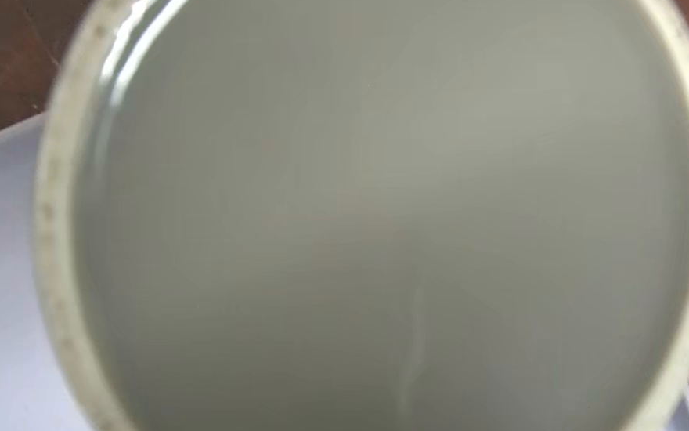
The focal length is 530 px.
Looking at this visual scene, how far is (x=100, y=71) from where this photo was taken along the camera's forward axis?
52 mm

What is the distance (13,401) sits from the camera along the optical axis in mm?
172

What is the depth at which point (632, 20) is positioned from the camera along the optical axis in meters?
0.055

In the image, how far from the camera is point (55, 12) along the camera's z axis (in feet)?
0.530

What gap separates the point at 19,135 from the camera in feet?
0.502

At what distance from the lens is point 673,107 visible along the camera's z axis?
0.186 feet
